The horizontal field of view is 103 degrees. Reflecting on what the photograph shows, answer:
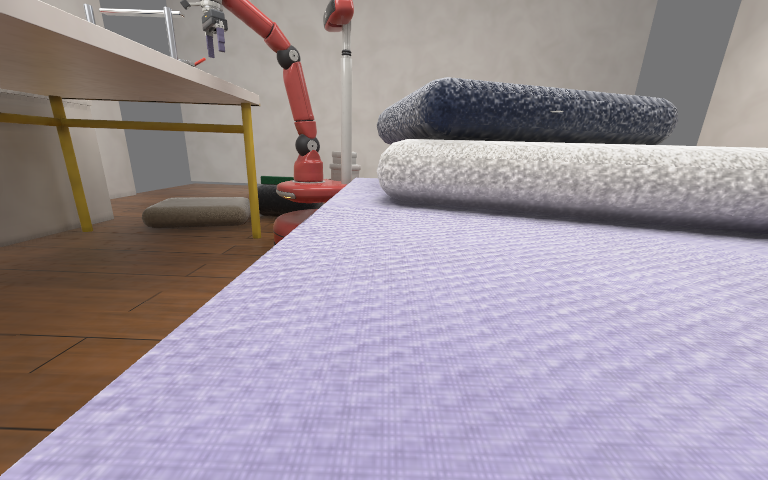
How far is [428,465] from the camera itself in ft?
0.377

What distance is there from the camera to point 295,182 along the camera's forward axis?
1.479 metres

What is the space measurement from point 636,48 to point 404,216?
5.122 meters

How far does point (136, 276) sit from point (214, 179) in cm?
359.6

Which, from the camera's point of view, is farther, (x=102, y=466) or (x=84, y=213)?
(x=84, y=213)

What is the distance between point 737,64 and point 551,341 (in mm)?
4034

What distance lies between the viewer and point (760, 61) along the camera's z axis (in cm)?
240.8

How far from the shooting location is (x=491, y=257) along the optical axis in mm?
350

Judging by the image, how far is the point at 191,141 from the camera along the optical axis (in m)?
4.214

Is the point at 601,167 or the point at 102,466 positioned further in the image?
the point at 601,167

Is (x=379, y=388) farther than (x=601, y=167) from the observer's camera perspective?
No

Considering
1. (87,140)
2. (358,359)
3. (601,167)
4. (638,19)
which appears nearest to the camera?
(358,359)

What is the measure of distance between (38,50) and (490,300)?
1216 millimetres

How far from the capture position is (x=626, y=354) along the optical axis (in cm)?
18.5

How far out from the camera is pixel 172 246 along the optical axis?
158.6cm

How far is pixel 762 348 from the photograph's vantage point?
0.196m

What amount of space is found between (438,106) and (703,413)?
1.946 feet

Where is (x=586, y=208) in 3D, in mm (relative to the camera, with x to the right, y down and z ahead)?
(368, -57, 554)

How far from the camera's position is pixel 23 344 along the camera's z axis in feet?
2.604

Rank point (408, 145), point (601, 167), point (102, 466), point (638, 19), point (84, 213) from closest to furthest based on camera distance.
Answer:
point (102, 466), point (601, 167), point (408, 145), point (84, 213), point (638, 19)

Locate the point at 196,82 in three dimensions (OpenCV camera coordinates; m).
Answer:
(-0.679, -0.571, 1.104)

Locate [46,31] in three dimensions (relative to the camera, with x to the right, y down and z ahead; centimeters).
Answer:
(-70.0, -43.2, 63.1)

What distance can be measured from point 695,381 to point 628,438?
0.074m
